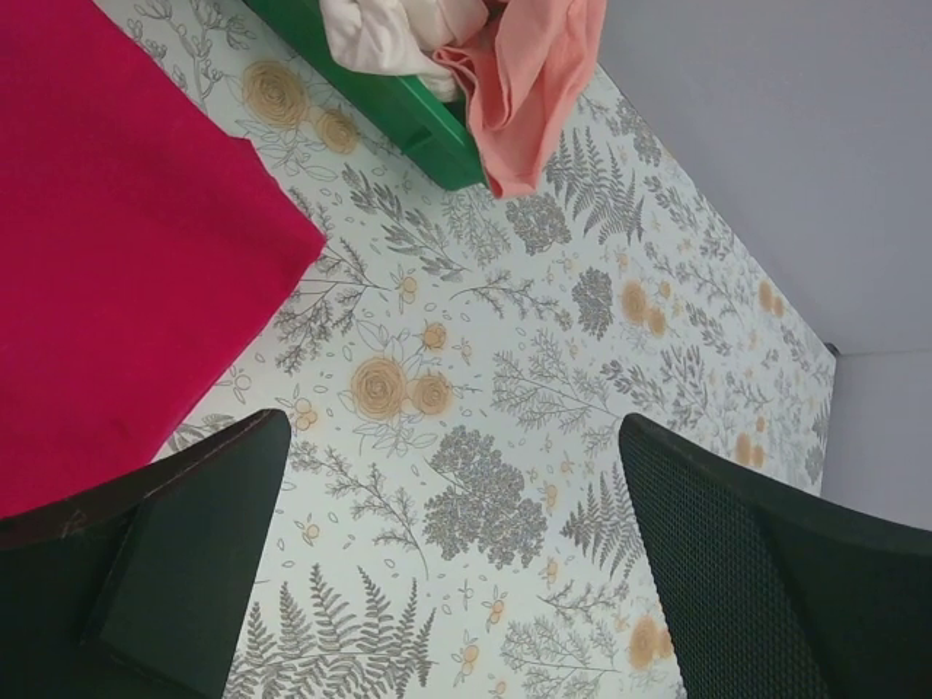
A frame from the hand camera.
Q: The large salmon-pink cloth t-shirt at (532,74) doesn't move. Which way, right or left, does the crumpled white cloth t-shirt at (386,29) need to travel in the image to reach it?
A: right
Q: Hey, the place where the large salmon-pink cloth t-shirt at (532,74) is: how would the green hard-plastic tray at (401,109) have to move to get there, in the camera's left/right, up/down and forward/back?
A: right 77 mm, up 16 mm and back 11 mm
